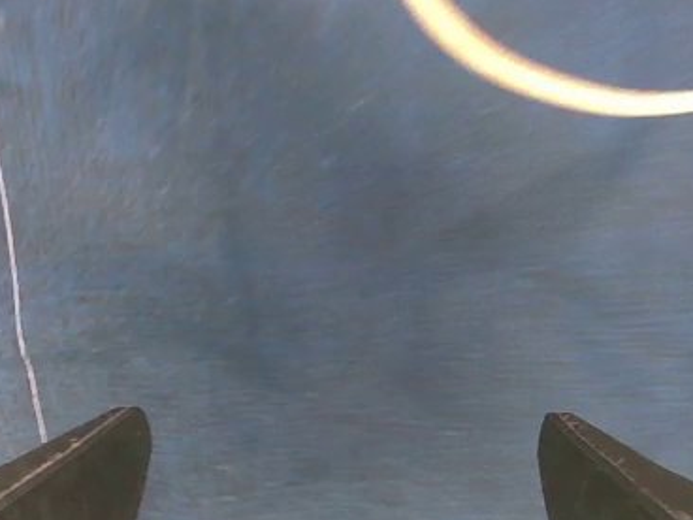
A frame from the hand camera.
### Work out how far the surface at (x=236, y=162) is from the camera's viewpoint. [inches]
Roughly 7.8 inches from the viewpoint.

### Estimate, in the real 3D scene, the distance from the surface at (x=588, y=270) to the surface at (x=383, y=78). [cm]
~8.0 centimeters

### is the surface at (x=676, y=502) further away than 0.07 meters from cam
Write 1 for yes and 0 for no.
1

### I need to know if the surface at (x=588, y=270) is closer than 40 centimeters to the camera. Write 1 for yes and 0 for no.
1

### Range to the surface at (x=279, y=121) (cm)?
Somewhere near 19.6 centimeters.

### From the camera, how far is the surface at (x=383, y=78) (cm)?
Maybe 19.5 centimeters.

